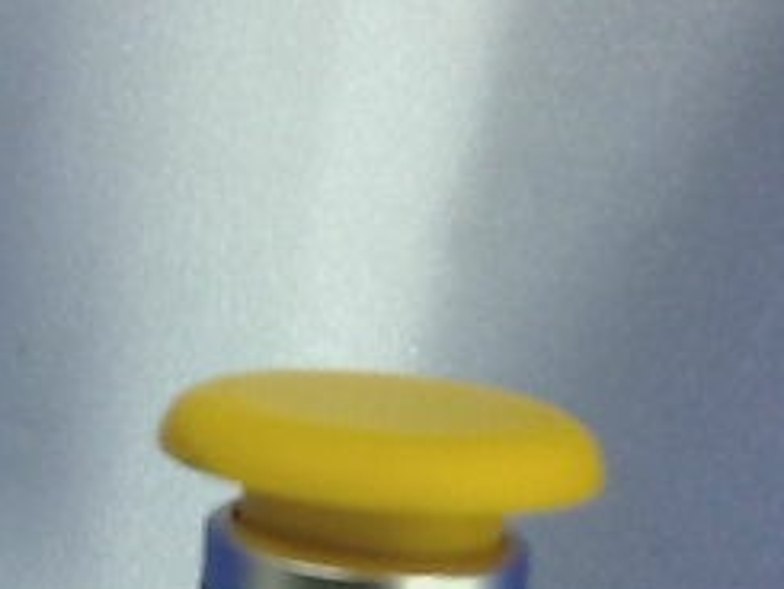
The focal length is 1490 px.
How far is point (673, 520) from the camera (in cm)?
22.9
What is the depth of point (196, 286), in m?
0.231
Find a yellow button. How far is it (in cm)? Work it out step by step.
Pixel: (356, 462)
Edge pixels: (172, 451), (599, 487)
Apparent span = √((599 - 172)² + (487 - 451)²) = 429 px
True span ≈ 4.2 cm
Depth = focal length · true span / apparent span = 1490 · 4.2 / 429 = 14.6 cm
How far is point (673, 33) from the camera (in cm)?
22.3
